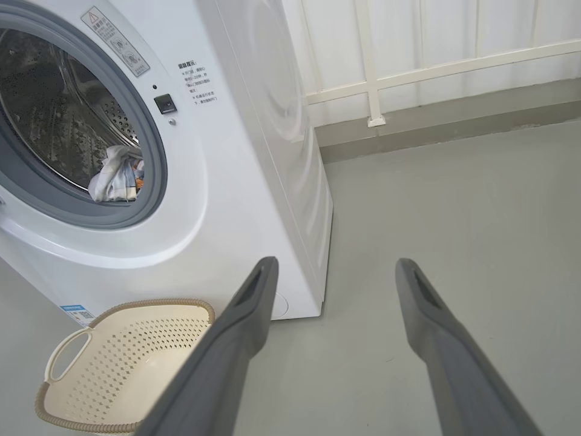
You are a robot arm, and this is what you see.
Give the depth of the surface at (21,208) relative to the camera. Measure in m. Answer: 0.529 m
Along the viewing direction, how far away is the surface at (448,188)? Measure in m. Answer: 0.760 m
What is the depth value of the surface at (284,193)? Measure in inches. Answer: 17.9 in
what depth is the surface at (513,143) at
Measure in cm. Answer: 83.4 cm
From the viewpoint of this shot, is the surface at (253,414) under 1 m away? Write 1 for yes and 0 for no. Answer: 1
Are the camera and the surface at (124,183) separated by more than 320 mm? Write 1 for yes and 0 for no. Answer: 1
